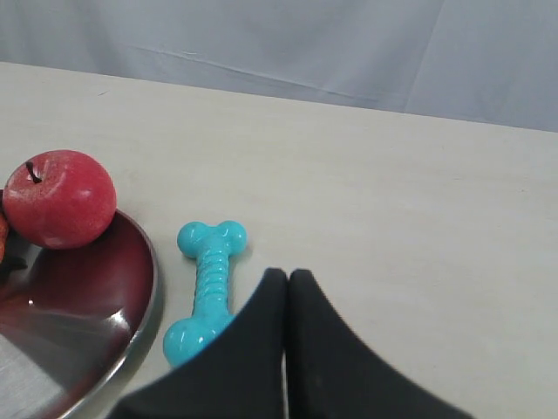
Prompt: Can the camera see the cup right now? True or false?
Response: False.

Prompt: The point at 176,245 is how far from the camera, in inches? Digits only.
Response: 15.3

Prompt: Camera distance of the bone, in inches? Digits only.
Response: 12.6

